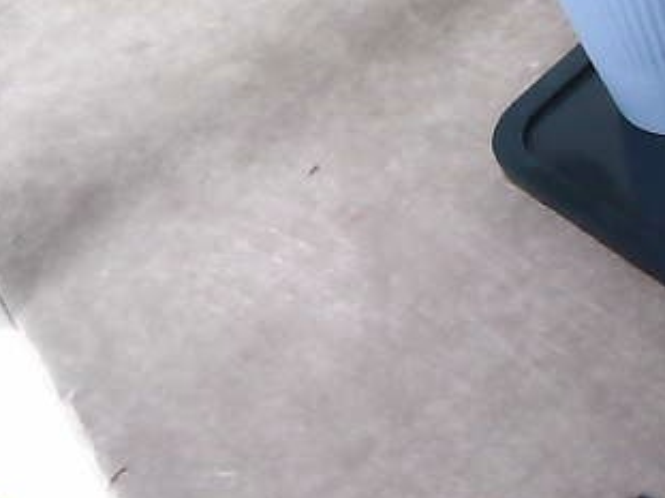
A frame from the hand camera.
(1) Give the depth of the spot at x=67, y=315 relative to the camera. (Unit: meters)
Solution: The spot at x=67, y=315 sits about 0.45 m away.
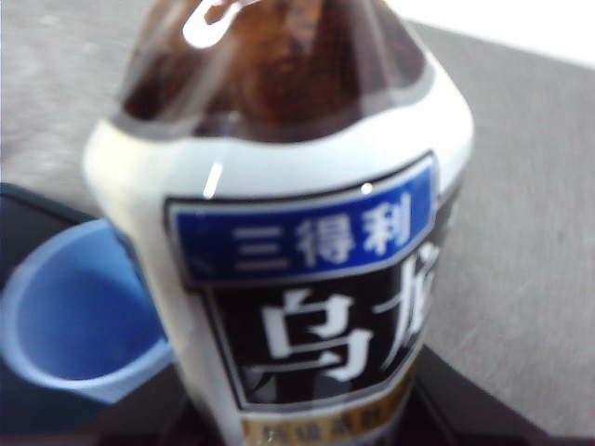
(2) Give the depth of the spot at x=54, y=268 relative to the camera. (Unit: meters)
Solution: The spot at x=54, y=268 sits about 0.21 m away.
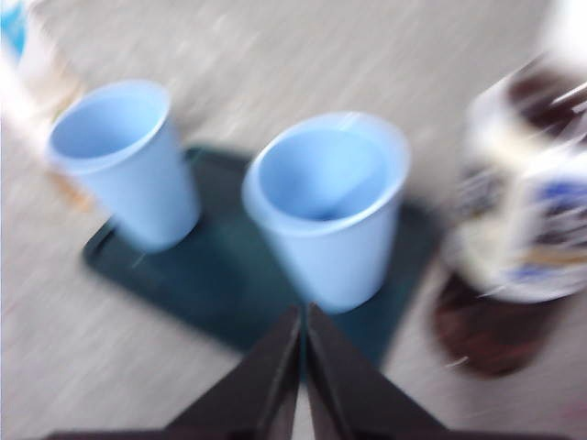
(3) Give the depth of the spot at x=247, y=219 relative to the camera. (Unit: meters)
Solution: The spot at x=247, y=219 sits about 0.35 m away.
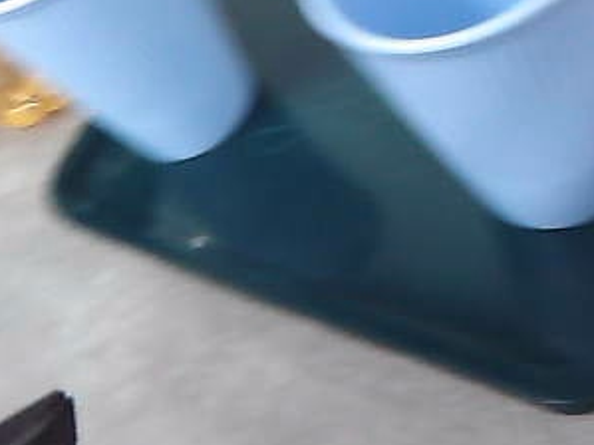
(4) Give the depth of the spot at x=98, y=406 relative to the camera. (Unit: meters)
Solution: The spot at x=98, y=406 sits about 0.34 m away.
